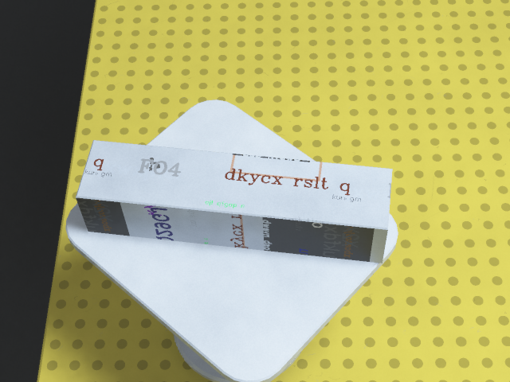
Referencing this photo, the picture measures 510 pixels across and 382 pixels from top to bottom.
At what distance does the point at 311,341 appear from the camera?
63.4 cm

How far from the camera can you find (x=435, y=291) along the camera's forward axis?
0.652 m

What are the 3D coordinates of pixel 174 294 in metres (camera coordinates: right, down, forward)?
(-0.046, 0.060, 0.507)

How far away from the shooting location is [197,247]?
524 millimetres

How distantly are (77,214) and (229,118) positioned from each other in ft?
0.383

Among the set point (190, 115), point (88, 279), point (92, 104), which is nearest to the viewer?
point (190, 115)

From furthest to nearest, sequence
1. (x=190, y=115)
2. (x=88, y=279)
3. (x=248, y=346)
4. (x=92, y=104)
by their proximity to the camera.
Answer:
(x=92, y=104) > (x=88, y=279) > (x=190, y=115) > (x=248, y=346)

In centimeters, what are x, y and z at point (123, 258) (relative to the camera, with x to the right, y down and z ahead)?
(-7.7, 4.0, 52.2)

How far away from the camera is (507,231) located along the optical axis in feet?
2.226

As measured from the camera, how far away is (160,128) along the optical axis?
74.7 cm

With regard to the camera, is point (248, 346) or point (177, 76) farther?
point (177, 76)

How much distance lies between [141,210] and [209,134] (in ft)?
0.298

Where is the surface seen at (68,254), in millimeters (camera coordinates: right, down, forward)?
(-144, 49, 681)

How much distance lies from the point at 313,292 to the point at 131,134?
297 mm

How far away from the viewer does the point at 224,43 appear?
79.9cm

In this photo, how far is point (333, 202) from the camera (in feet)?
1.614

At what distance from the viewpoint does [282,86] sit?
768 millimetres

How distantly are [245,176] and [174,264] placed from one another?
0.068 metres

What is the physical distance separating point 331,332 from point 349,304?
0.026 metres

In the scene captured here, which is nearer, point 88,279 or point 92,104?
point 88,279

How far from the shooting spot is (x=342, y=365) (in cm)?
62.3

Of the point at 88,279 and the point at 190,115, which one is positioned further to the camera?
the point at 88,279

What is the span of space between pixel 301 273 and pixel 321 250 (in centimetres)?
1.8
